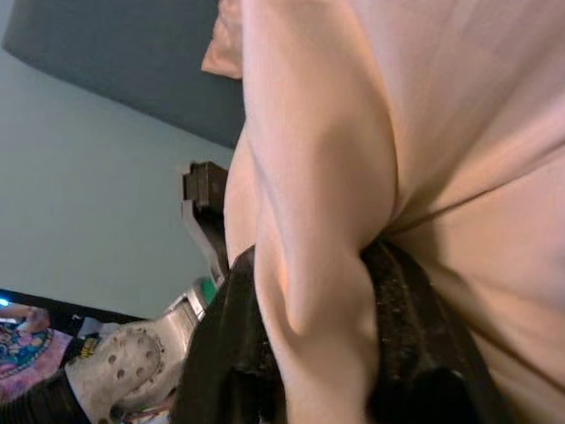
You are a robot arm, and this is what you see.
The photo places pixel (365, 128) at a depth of 6.9 cm.
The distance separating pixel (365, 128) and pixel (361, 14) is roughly 2.2 cm.
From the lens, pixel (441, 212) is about 8.2 cm away.
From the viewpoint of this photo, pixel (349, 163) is 6.7 cm away.
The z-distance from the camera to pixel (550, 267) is 7.1 cm.
